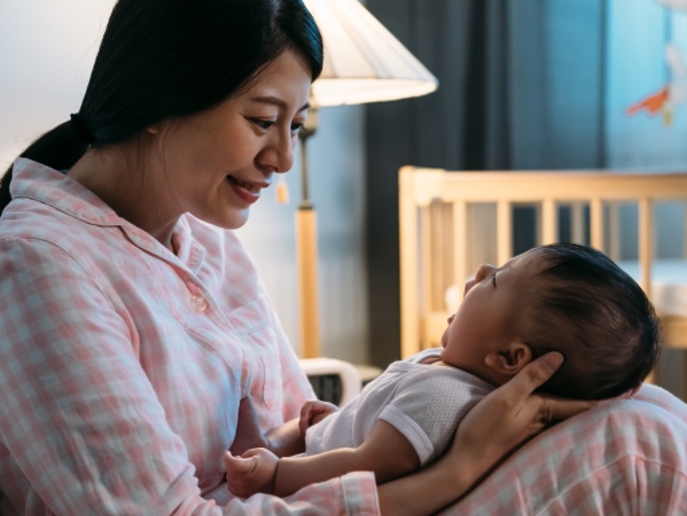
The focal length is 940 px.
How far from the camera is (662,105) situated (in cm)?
270

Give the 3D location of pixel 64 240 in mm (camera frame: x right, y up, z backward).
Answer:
(-274, 17, -926)

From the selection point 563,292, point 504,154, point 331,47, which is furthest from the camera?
point 504,154

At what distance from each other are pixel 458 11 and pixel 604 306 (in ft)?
7.26

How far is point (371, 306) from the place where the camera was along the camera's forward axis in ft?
11.0

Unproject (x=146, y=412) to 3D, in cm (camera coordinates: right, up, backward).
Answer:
(-18, -14, -85)

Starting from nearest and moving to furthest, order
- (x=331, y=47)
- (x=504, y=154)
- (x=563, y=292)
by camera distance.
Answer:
(x=563, y=292) < (x=331, y=47) < (x=504, y=154)

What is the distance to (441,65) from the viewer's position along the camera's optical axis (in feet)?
9.99

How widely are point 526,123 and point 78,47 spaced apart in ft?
4.86

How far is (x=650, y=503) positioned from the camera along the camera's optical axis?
0.86m

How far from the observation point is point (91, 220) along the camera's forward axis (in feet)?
3.30

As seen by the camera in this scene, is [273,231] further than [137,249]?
Yes

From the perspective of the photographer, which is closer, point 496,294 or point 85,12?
point 496,294

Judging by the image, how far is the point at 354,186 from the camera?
3.26 m

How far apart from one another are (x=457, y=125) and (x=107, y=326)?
7.42 feet

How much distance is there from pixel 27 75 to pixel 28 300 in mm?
1118

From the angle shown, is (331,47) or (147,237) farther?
(331,47)

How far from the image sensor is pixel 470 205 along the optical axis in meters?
2.67

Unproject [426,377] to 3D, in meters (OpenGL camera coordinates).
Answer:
(0.09, -0.12, -0.98)

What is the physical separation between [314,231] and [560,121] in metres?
1.03

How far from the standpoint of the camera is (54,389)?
829 millimetres

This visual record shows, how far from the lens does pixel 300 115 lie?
116 centimetres

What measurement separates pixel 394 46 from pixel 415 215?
516 millimetres
